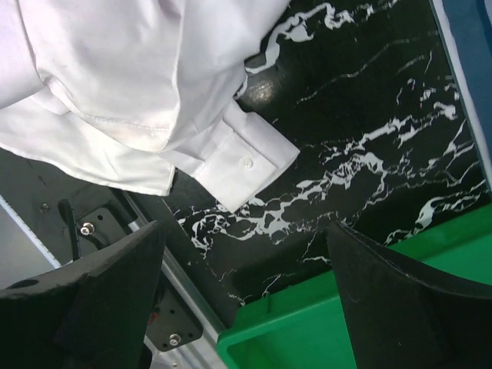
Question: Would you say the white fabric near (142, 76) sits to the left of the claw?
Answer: yes

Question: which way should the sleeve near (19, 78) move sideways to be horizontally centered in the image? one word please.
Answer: right

